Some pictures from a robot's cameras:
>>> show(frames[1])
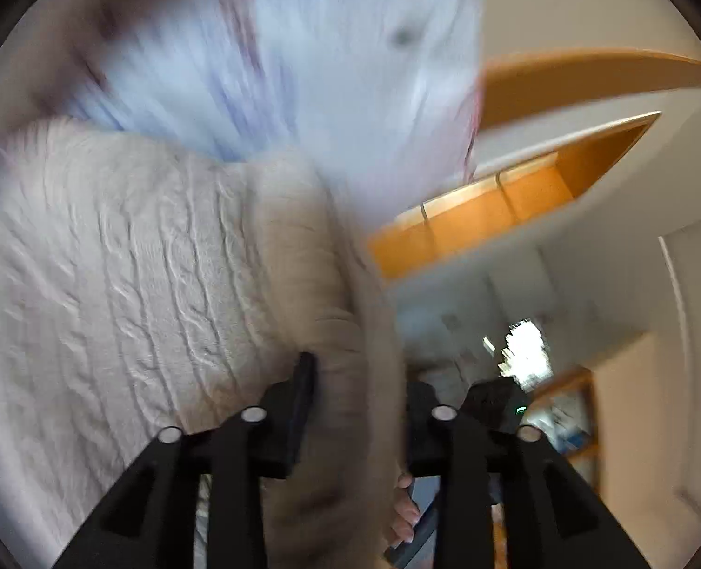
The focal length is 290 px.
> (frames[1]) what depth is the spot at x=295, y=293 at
139 mm
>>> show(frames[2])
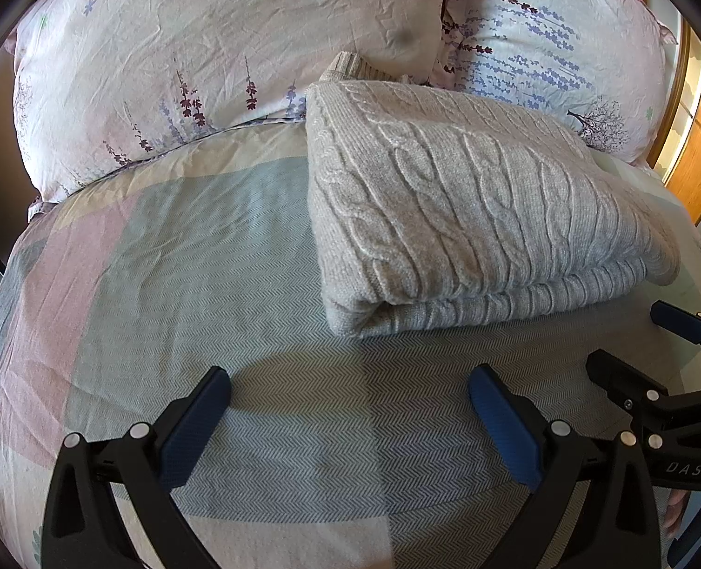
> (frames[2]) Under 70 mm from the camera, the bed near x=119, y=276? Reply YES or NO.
NO
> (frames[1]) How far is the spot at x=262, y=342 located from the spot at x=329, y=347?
37 mm
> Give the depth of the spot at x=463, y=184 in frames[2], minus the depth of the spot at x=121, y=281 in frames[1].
-32 mm
